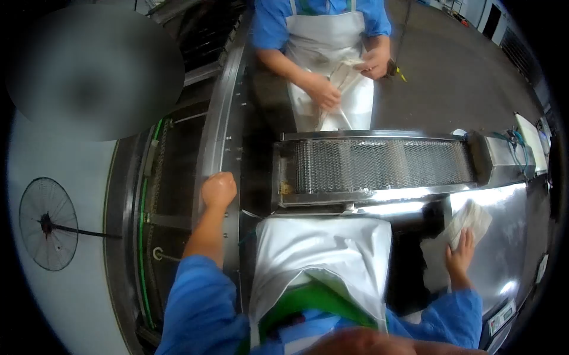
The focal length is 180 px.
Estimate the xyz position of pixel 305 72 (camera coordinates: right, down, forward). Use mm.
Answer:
(66, -319, 482)

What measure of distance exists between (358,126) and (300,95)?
0.251m

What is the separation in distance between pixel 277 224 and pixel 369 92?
62.4cm

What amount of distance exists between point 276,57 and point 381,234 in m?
0.693

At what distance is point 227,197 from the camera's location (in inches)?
17.13

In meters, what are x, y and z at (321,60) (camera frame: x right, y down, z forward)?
(0.137, -0.424, 0.548)

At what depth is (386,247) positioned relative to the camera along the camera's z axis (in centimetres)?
50.3

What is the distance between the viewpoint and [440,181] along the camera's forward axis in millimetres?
405

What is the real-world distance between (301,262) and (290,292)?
0.683 feet

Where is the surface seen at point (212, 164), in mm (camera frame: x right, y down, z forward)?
(-205, -38, 493)

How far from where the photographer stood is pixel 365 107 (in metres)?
0.632

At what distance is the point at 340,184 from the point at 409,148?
255mm

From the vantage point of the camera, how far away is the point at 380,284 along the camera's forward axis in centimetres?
40.7

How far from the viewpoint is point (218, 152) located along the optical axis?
1.669 feet

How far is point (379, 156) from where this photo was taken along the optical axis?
471 millimetres

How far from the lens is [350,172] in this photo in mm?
476

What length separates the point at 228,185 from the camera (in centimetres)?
44.6

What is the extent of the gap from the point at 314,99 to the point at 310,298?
0.536 metres
